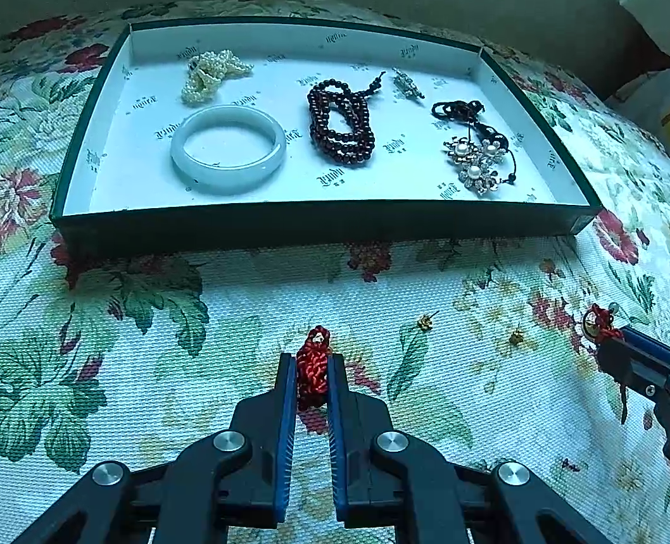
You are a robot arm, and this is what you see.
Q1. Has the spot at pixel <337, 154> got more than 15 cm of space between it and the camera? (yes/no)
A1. yes

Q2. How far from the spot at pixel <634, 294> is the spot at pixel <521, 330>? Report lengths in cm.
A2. 14.1 cm

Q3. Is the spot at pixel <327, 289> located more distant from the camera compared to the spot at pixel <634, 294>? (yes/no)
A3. no

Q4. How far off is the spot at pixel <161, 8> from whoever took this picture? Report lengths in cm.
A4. 36.8 cm

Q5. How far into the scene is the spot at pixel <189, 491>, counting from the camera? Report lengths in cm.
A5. 6.2 cm

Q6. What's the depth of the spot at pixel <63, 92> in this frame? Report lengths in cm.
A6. 23.2 cm

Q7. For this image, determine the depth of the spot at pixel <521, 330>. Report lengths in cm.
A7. 19.9 cm

